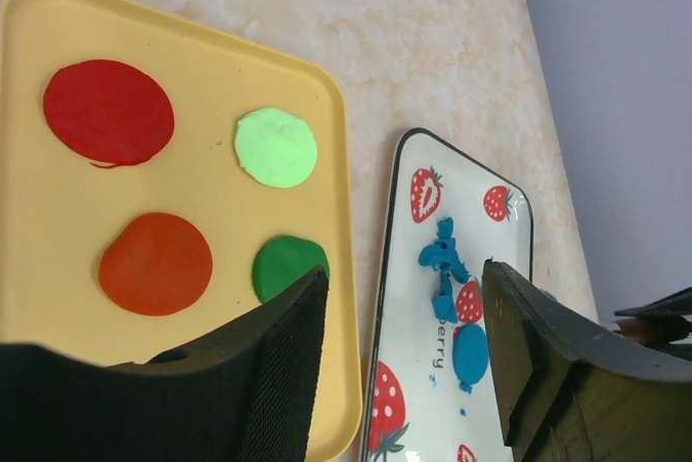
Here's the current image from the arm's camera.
Question: A gripper heading camera-left to come level with the round blue dumpling wrapper halts here. Which error is this, overshot or stopped short?
Answer: overshot

Question: Pulling the yellow tray at (65, 203) toward the side edge of the photo it's farthest from: right or left?
Answer: right

Question: Would taping a card over the left half of the image leave the yellow tray at (65, 203) mostly uncovered?
Answer: no

